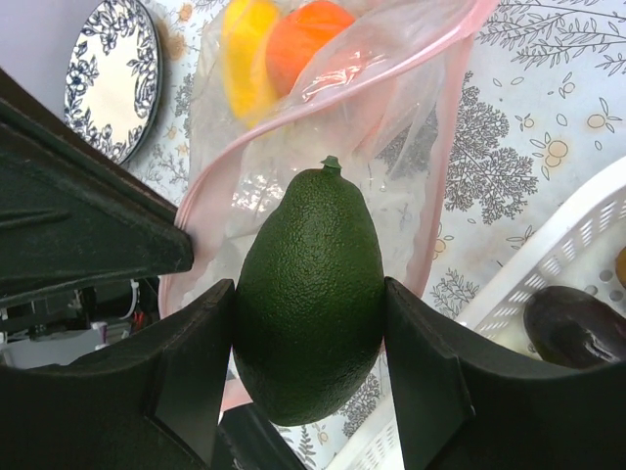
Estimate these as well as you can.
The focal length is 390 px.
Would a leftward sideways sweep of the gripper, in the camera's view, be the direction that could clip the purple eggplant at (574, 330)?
no
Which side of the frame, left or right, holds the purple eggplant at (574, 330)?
right
